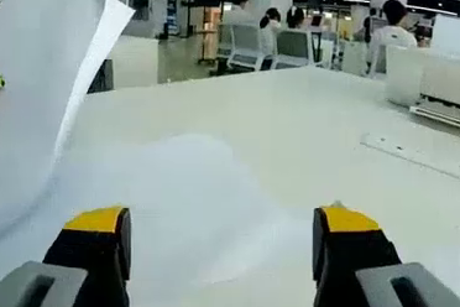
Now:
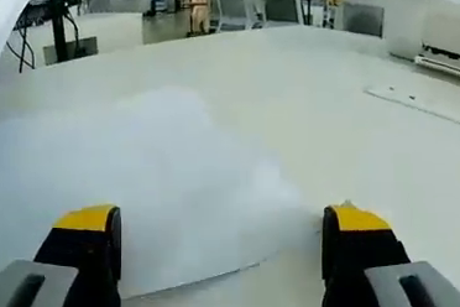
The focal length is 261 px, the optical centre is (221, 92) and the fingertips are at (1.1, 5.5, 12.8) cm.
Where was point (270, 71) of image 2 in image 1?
[281, 119]
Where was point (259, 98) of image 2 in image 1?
[272, 145]
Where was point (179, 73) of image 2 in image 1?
[204, 117]
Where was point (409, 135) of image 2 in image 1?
[391, 182]
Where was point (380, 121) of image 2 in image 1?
[368, 170]
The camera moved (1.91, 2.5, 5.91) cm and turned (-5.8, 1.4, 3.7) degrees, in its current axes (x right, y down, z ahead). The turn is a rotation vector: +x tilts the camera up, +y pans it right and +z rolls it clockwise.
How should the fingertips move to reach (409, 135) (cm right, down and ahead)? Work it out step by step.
In image 1: (391, 182)
Lens distortion: too large to triangulate
Estimated depth ~ 18.3 cm
Right of the camera ~ 16.6 cm
Down from the camera ~ 3.7 cm
From the fingertips = (right, down, depth) - fingertips = (16.6, 3.7, 18.3) - (1.1, 5.5, 12.8) = (15.5, -1.8, 5.5) cm
Would closing now pinch that exact spot? no
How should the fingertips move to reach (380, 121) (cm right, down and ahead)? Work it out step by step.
In image 1: (368, 170)
Lens distortion: too large to triangulate
Estimated depth ~ 21.1 cm
Right of the camera ~ 14.9 cm
Down from the camera ~ 2.7 cm
From the fingertips = (right, down, depth) - fingertips = (14.9, 2.7, 21.1) - (1.1, 5.5, 12.8) = (13.8, -2.8, 8.3) cm
Would closing now pinch that exact spot? no
